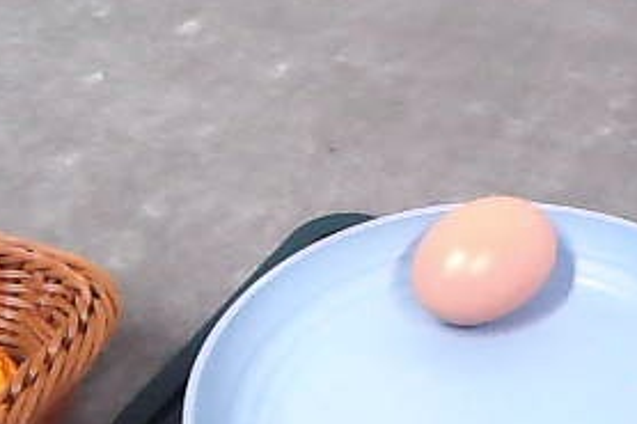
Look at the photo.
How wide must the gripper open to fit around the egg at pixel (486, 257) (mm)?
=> 54
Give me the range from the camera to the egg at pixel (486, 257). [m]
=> 0.361
